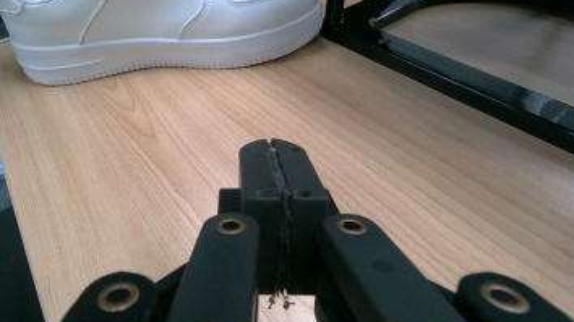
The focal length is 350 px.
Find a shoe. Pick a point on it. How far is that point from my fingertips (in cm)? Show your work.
Where the fingertips would meet: at (267, 169), depth ≈ 11.2 cm
Shoe: at (122, 13), depth ≈ 27.8 cm
Ahead = object depth - fingertip depth = 27.8 - 11.2 = 16.6 cm
Right of the fingertips ≈ -10.1 cm
Down from the fingertips ≈ -11.3 cm
Straight-line distance = sqrt(ahead^2 + right^2 + down^2) = sqrt(16.6^2 + (-10.1)^2 + (-11.3)^2) = 22.5 cm
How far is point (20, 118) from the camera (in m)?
0.287
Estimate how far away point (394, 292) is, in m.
0.054
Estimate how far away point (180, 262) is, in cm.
18.5
